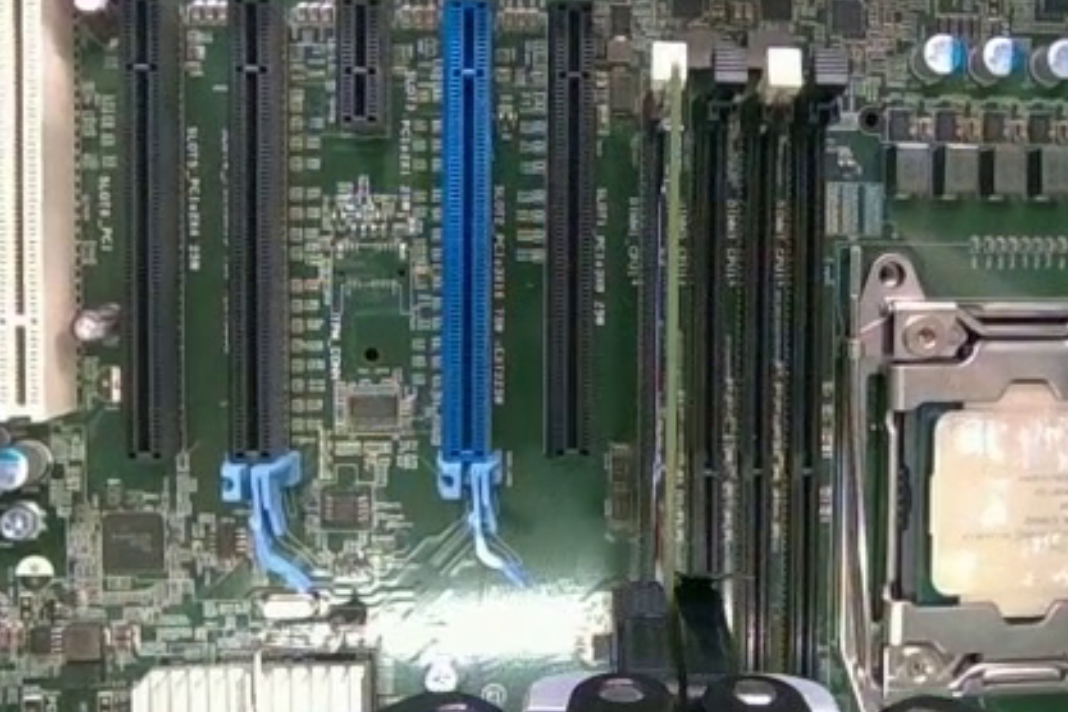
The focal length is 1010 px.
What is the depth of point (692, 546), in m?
0.208
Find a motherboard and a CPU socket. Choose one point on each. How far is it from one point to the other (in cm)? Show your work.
Motherboard: pixel (452, 239), depth ≈ 19.8 cm
CPU socket: pixel (1020, 559), depth ≈ 21.0 cm
Offset in the image plane ≈ 13.4 cm
Depth offset = 21.0 - 19.8 = 1.2 cm
Total distance = √(offset in the image plane² + depth offset²) = √(13.4² + 1.2²) = 13.5 cm
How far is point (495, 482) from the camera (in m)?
0.203
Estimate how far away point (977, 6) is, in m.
0.212
